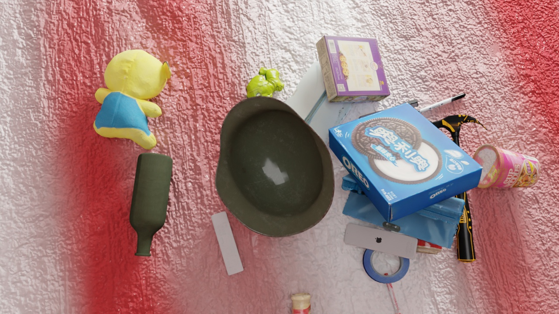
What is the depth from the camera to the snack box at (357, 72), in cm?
89.7
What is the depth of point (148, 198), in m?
0.788
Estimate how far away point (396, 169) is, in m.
0.762
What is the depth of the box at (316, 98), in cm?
90.3
